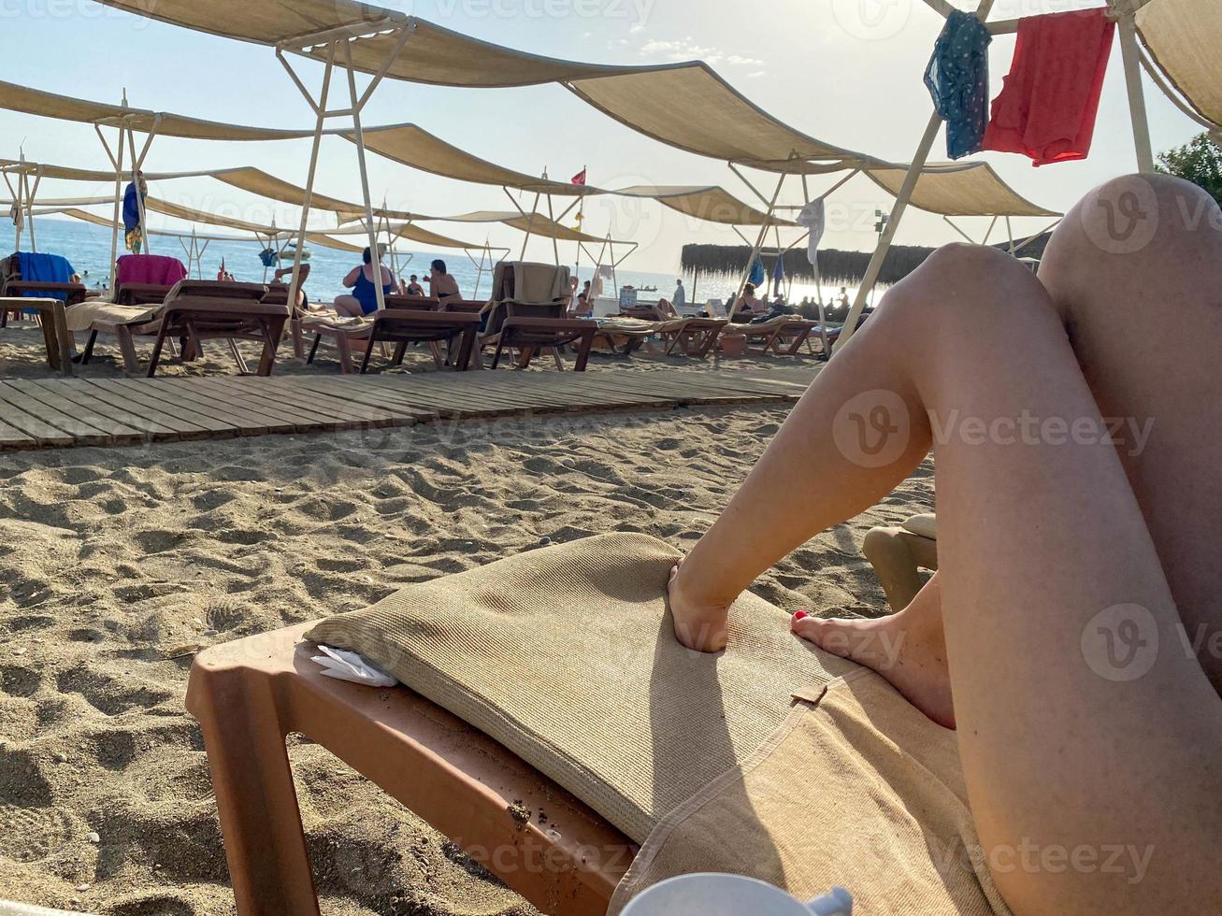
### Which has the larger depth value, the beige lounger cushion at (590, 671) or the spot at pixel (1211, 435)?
The beige lounger cushion at (590, 671)

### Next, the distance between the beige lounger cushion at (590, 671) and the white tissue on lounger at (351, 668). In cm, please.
23.0 cm

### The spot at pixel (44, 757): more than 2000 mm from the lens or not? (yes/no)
No

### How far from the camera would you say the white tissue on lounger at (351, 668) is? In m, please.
1.030 m

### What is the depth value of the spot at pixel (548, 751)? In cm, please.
96.4 cm

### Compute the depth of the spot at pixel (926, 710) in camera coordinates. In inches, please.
44.5 in

